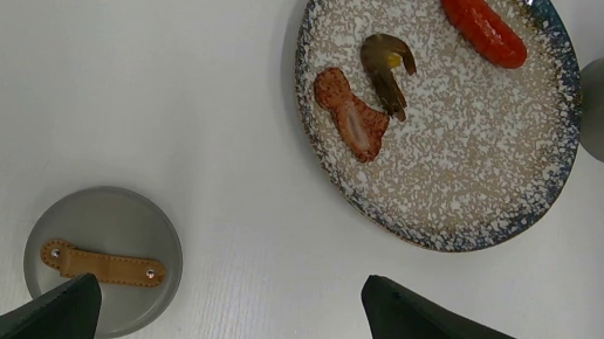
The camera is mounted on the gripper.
In the image, the sideways direction away from the red sausage at (481, 22) for the gripper is left.
The horizontal direction the orange strap at (112, 268) must move in the image to reach the plate at (474, 157) is right.
In this shot, the vertical image direction of the orange strap at (112, 268) with respect to the plate at (474, 157) is down.
